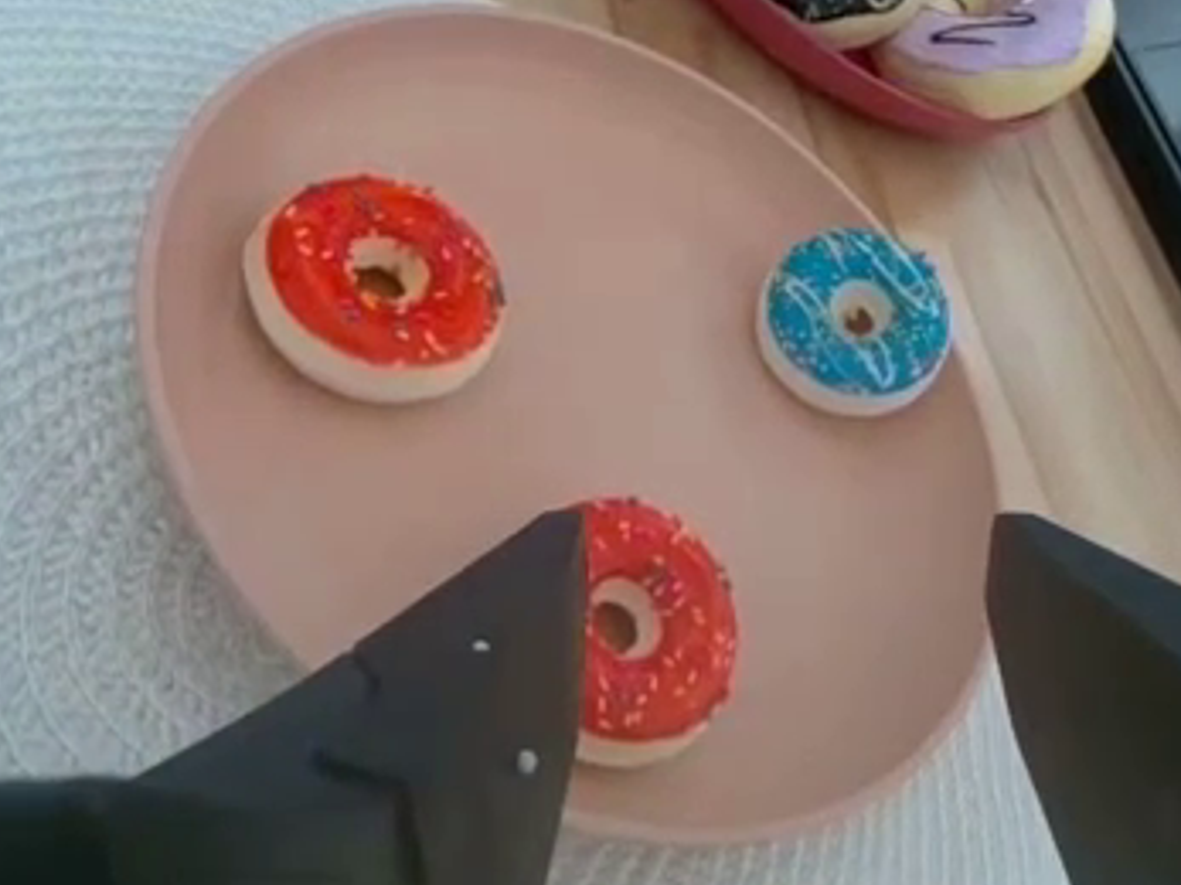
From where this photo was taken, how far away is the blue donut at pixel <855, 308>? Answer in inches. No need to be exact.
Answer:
around 11 in
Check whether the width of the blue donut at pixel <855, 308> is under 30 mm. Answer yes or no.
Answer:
no
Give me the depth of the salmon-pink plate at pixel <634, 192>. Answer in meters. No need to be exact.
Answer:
around 0.28 m
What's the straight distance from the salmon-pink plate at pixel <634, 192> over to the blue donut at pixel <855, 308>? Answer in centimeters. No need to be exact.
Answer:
around 6 cm
